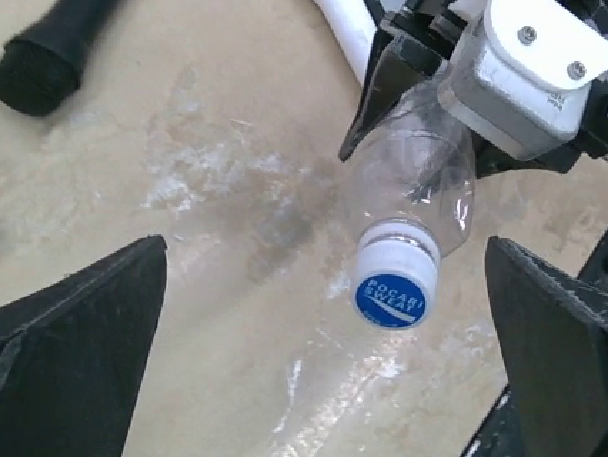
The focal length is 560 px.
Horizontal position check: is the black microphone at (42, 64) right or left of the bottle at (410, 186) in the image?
Left.
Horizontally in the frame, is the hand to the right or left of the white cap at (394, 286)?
Left.
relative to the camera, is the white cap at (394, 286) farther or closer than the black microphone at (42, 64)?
Closer.
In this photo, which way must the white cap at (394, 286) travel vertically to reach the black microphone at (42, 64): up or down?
Up.
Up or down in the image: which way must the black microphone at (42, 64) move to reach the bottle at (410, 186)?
Down.
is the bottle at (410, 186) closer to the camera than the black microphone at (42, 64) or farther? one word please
Closer.
